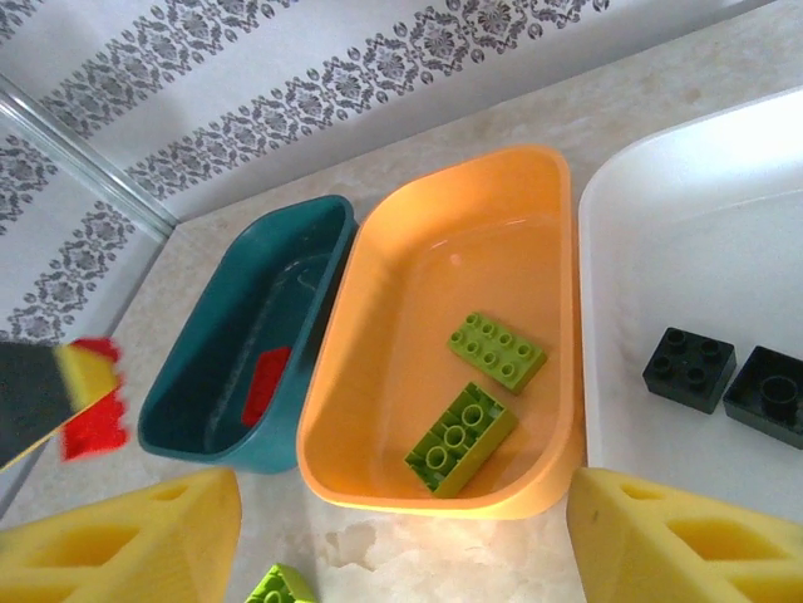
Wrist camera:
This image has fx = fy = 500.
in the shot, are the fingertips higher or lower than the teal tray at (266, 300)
The fingertips are lower in the shot.
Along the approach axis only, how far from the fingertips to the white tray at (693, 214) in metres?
0.228 meters or so.
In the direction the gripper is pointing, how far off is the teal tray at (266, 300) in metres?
About 0.395 meters.
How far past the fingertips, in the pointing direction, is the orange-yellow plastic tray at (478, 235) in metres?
Roughly 0.314 meters ahead of the tips.
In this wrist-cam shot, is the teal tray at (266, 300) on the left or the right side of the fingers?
Left, that's it.
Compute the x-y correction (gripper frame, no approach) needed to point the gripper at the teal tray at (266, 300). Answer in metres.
Move the gripper 0.139 meters left and 0.144 meters down.
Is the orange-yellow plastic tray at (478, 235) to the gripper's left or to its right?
It's right for the orange-yellow plastic tray at (478, 235).
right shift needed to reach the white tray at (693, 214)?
Yes
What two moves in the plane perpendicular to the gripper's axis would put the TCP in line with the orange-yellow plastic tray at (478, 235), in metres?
Shift 0.063 meters right and 0.049 meters down.
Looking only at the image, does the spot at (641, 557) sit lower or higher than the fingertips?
The spot at (641, 557) is lower in the image.
